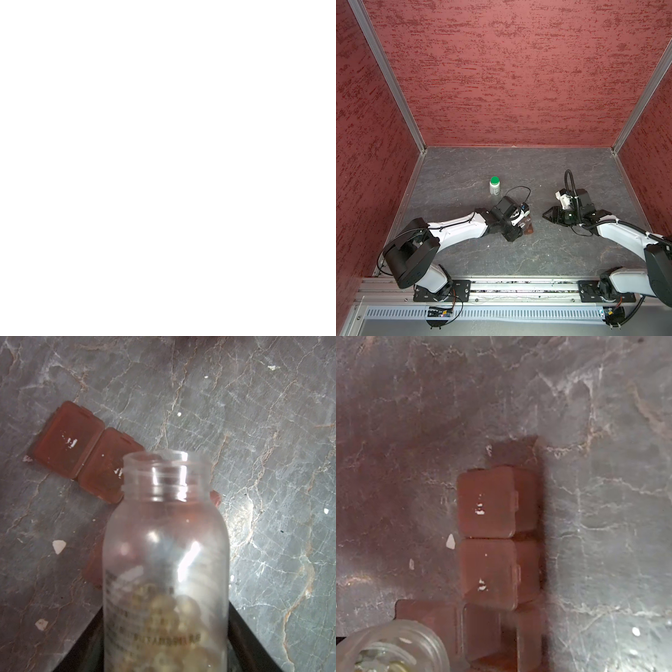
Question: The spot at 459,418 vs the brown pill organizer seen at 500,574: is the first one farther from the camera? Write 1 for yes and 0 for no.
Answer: 1

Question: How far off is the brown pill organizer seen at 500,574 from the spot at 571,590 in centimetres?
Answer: 3.1 centimetres

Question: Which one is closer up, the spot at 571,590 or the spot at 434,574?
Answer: the spot at 571,590

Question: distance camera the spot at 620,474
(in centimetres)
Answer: 15.4 centimetres

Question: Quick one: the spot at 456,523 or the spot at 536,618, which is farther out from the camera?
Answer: the spot at 456,523

